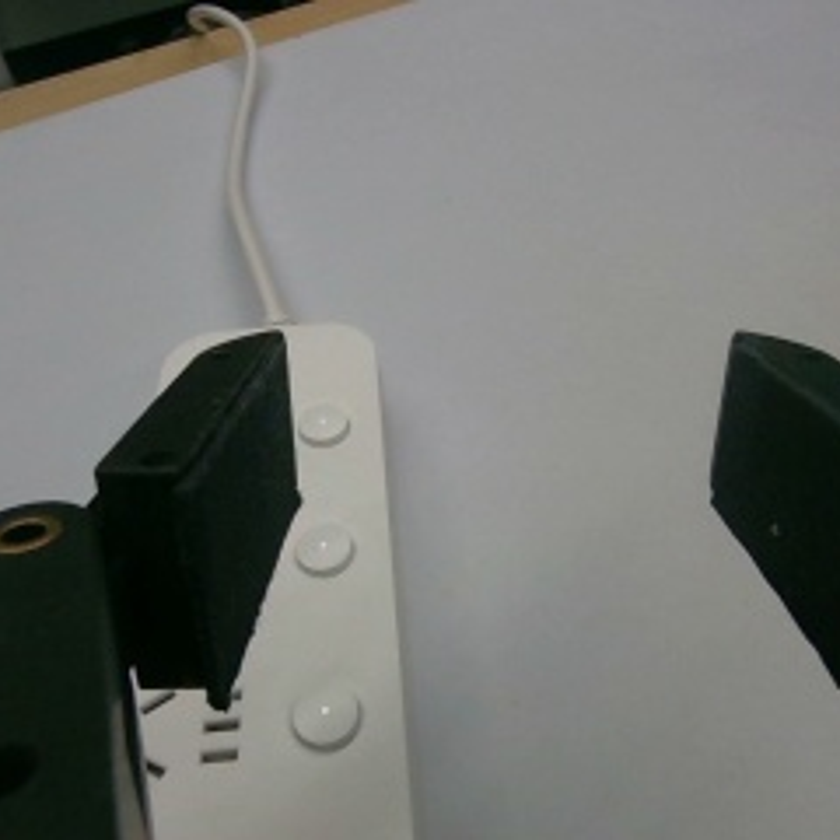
As the camera sees it, how much left or right, up or down, and forward or back does the round white button @ 327,712 need to travel to get to the power strip @ 288,768? In m, please. Count right and down and forward as positive. -0.007, 0.009, -0.007
Based on the image, is the round white button @ 327,712 more than 0.032 m across? Return a boolean. False
